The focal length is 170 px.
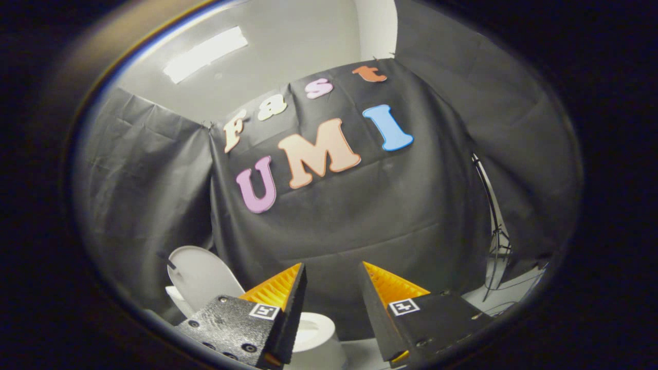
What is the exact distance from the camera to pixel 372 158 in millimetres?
668

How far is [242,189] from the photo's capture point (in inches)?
33.18

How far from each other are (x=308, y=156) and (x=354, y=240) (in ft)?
1.524

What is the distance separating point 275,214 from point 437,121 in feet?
3.113

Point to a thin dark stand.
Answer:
(496, 232)

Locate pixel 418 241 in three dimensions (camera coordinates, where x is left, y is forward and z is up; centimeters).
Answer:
(-33.8, 57.0, -24.2)

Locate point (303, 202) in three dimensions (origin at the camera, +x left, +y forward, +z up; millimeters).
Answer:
(137, 730, -72)

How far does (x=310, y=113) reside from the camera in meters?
0.791

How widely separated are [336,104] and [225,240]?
1.065 meters

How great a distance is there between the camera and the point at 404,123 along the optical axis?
2.135 ft

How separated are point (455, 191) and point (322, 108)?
0.803m

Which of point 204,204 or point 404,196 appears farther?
point 204,204

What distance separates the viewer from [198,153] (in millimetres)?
977

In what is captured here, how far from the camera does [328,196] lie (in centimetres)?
69.4

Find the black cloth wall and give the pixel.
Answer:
(154, 169)

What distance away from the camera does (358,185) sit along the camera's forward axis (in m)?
0.666

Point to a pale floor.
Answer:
[506, 295]

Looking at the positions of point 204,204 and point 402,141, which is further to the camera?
point 204,204

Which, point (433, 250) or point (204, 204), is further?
point (204, 204)

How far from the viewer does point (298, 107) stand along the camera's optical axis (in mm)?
838
